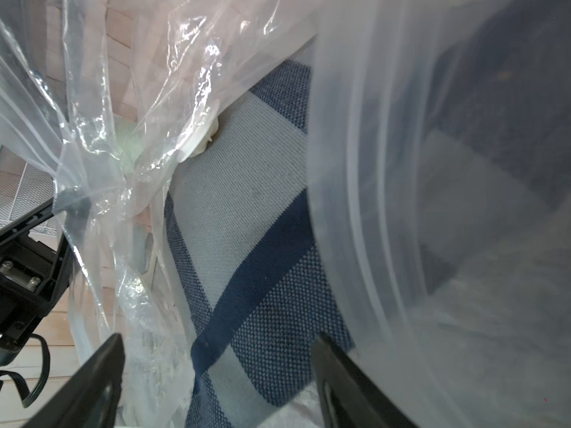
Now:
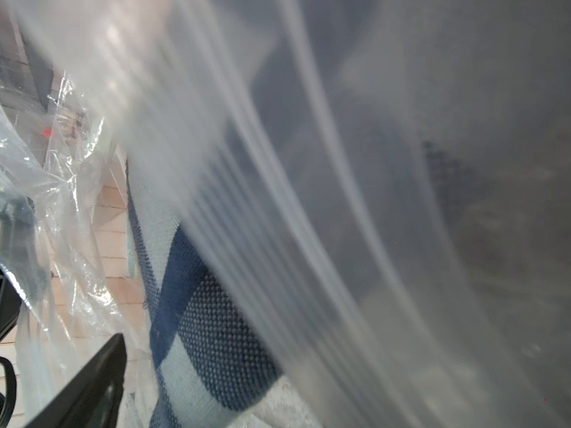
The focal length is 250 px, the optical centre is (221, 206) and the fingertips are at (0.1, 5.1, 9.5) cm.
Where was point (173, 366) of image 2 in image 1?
[222, 370]
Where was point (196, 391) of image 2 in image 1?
[244, 390]
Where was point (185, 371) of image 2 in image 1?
[235, 375]
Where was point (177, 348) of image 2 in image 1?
[228, 356]
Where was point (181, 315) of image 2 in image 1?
[235, 330]
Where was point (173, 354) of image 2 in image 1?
[223, 361]
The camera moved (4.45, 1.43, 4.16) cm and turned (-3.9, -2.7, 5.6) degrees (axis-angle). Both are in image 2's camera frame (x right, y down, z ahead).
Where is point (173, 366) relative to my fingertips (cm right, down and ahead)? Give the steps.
In image 1: (222, 370)
Lens distortion: small
Without the rotation = (222, 370) rotated by (3.9, 2.7, -5.6) degrees = (248, 346)
Disparity in x = 248 - 173 = 75 px
Pixels from centre = 248 - 221 = 27 px
Depth = (focal length · move right - pixels from centre · move ahead) / disparity = (250 · 4.45 - 27 · 4.16) / 75 = (1112.5 - 112.32) / 75 = 1000.18 / 75 = 13.3 cm
Right of the camera ≈ -2.5 cm
Down from the camera ≈ 8.0 cm
Offset = (right, down, depth) - fingertips = (-2.5, 8.0, 13.3) - (0.1, 5.1, 9.5) = (-2.6, 2.9, 3.8) cm
Between the fingers? no
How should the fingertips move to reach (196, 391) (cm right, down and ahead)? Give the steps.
In image 1: (244, 390)
Lens distortion: small
Without the rotation = (244, 390) rotated by (3.9, 2.7, -5.6) degrees = (271, 363)
Disparity in x = 271 - 196 = 75 px
Pixels from centre = 271 - 221 = 50 px
Depth = (focal length · move right - pixels from centre · move ahead) / disparity = (250 · 4.45 - 50 · 4.16) / 75 = (1112.5 - 208) / 75 = 904.5 / 75 = 12.1 cm
Right of the camera ≈ -1.2 cm
Down from the camera ≈ 8.4 cm
Offset = (right, down, depth) - fingertips = (-1.2, 8.4, 12.1) - (0.1, 5.1, 9.5) = (-1.3, 3.3, 2.6) cm
Between the fingers? no
